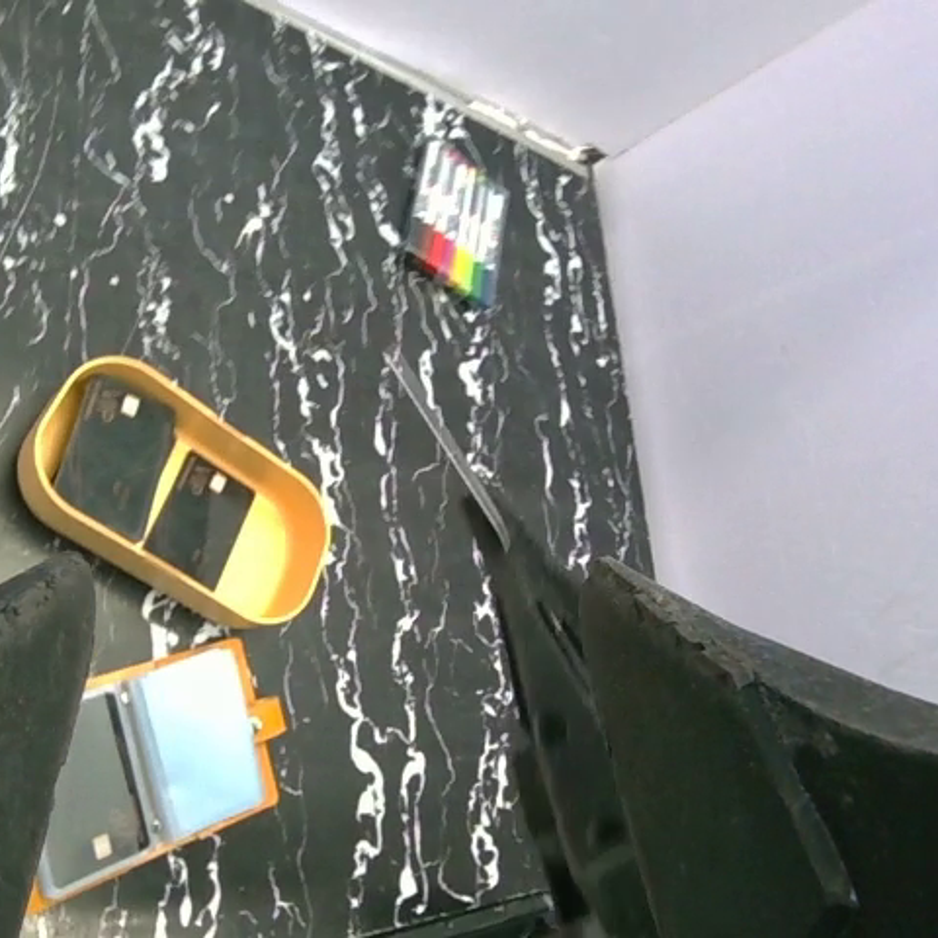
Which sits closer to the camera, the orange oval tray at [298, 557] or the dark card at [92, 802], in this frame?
the dark card

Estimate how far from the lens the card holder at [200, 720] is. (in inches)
~19.2 in

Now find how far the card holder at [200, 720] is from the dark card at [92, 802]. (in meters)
~0.074 m

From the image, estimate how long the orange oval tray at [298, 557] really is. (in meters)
~0.193 m

